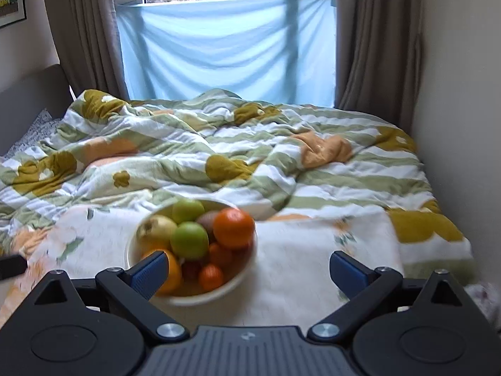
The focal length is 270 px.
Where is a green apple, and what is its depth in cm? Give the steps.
Position in the image: (189, 239)
Opposite edges: (170, 240), (208, 240)
Span in pixels = 208 − 170 = 38 px
Real span ≈ 5.1 cm
Depth = focal length × real span / span in pixels = 270 × 5.1 / 38 = 36.2 cm
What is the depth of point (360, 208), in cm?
64.4
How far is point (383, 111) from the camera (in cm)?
126.6
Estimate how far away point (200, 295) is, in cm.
33.1
